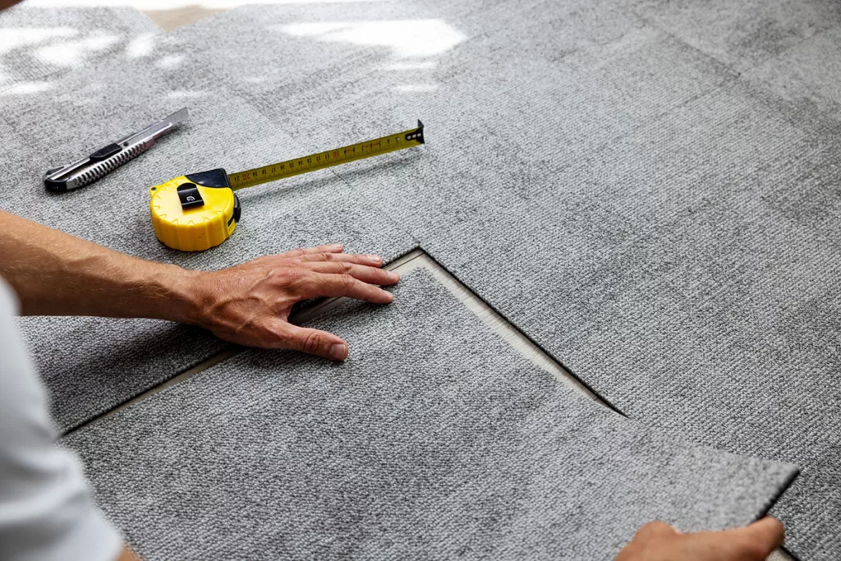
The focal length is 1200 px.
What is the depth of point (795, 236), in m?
1.04
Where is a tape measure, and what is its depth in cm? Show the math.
Position in the image: (219, 204)
Endpoints: (153, 224), (421, 126)
Size in pixels = sqrt((421 - 153)**2 + (224 - 126)**2) = 285 px
Real size ~ 23.8 cm
Distance from the camera = focal length * real size / size in pixels = 1200 * 23.8 / 285 = 100.2 cm
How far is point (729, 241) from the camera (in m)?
1.03
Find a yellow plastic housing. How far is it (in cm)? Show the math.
Position in the image: (191, 219)
Endpoints: (149, 209), (236, 223)
Size in pixels = sqrt((236 - 149)**2 + (223 - 209)**2) = 88 px
Real size ~ 7.2 cm
Distance from the camera = focal length * real size / size in pixels = 1200 * 7.2 / 88 = 98.2 cm
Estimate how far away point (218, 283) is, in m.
0.92
